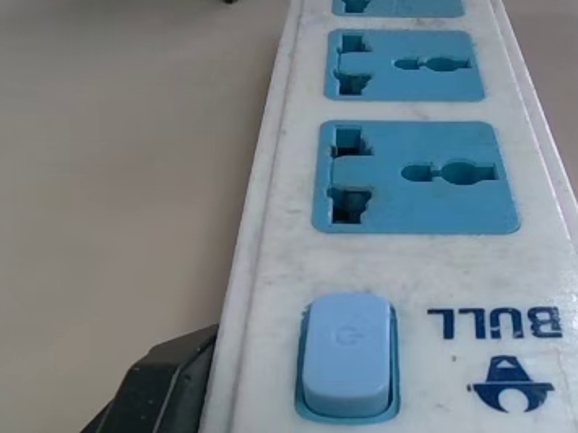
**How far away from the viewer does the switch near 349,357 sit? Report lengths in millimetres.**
79 mm

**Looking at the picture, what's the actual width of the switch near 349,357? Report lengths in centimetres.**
1.1 cm

